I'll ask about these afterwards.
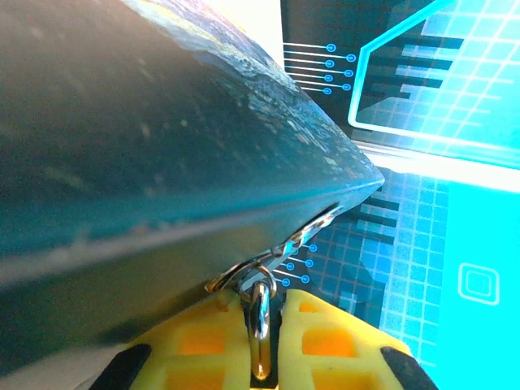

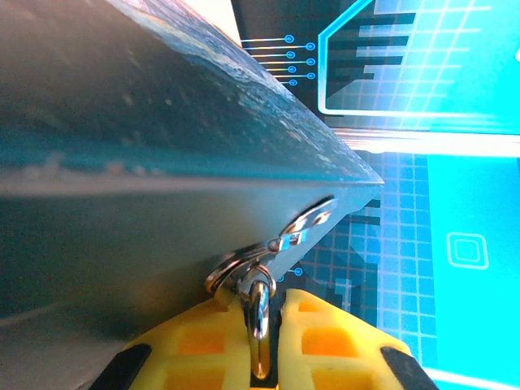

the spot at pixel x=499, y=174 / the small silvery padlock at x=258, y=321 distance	855mm.
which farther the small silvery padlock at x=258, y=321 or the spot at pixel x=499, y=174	The spot at pixel x=499, y=174.
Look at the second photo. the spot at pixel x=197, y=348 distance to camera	64mm.
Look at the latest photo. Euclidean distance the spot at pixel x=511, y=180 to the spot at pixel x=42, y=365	894mm.
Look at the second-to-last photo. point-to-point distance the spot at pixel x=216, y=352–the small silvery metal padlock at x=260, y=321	13mm.
